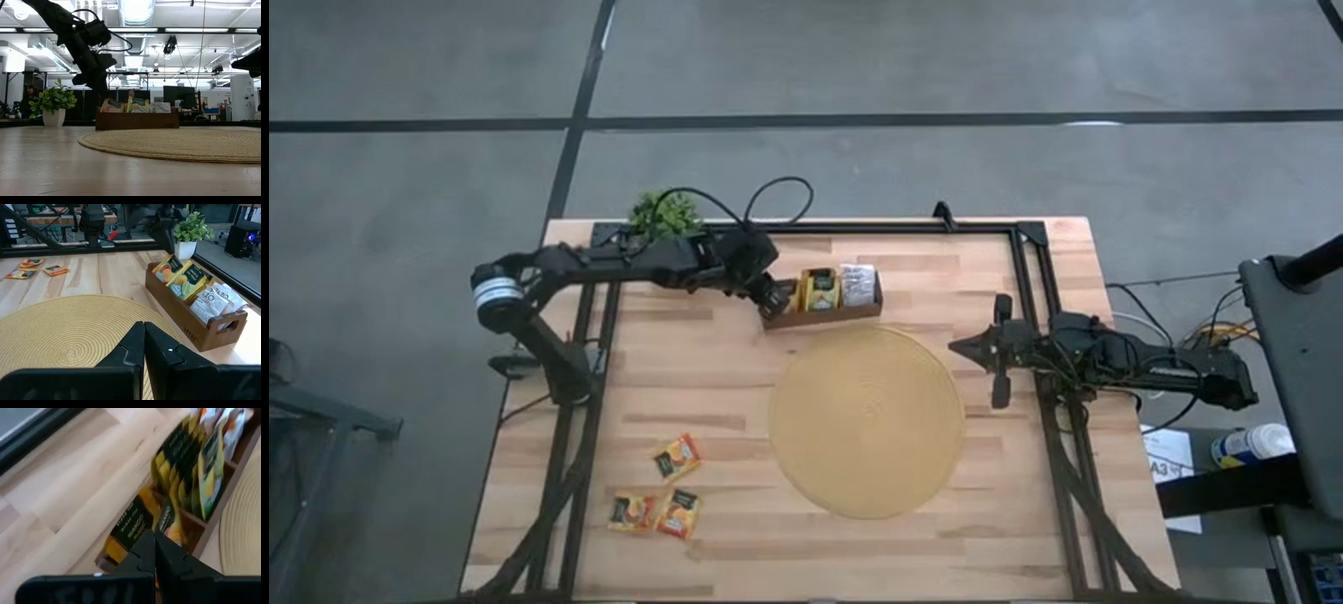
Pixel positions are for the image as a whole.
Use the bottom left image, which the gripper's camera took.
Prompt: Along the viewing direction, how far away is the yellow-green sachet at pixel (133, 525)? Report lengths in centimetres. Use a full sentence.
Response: From the lens, the yellow-green sachet at pixel (133, 525) is about 15.0 centimetres away.

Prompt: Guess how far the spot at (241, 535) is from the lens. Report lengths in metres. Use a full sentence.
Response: From where the picture was taken, the spot at (241, 535) is about 0.214 metres away.

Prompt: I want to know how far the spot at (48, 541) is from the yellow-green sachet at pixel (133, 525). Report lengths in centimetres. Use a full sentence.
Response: Between the spot at (48, 541) and the yellow-green sachet at pixel (133, 525), the distance is 10.8 centimetres.

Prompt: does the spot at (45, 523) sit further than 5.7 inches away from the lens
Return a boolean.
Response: true

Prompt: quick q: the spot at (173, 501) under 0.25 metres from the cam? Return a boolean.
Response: true

